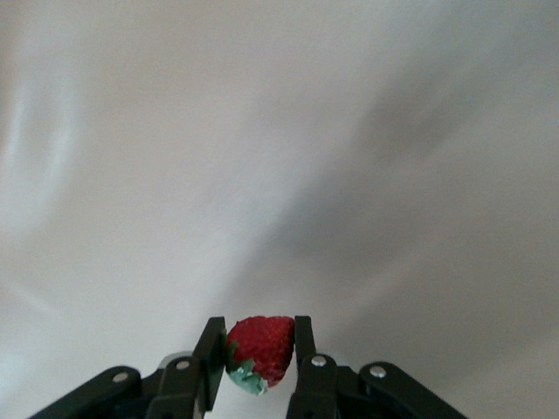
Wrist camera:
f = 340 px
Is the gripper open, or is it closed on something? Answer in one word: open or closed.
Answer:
Closed
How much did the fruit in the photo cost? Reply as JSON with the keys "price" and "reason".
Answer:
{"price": null, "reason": "The photo can't show what the fruit cost."}
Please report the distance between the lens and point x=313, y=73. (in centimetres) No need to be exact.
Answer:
22 centimeters.
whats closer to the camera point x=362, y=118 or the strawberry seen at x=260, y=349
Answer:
The strawberry seen at x=260, y=349.
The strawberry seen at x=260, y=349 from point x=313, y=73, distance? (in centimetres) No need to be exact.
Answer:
17 centimeters.
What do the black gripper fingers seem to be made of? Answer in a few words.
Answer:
Plastic or painted metal
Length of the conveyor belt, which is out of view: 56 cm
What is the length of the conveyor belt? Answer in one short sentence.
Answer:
The conveyor belt is 56 cm long.
